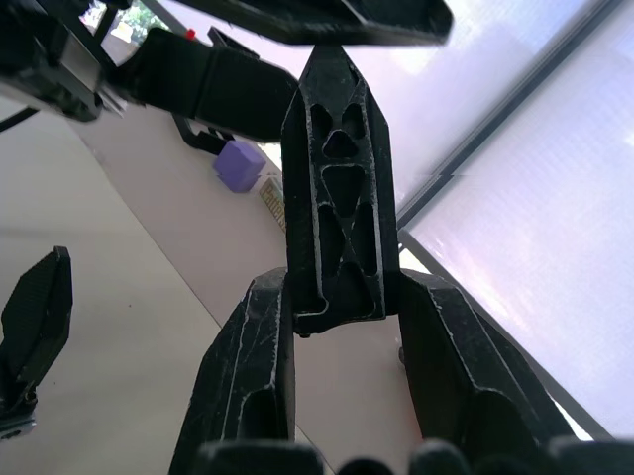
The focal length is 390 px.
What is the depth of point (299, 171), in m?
0.093
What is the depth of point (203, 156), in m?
0.576
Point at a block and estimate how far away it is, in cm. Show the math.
Location: (239, 165)
Edge pixels: (220, 152), (258, 178)
Size in the image = sqrt((258 - 220)**2 + (178 - 152)**2) = 46 px
True size ~ 6.6 cm
Depth = focal length * true size / size in the image = 390 * 6.6 / 46 = 56.0 cm
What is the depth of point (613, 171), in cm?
70.2
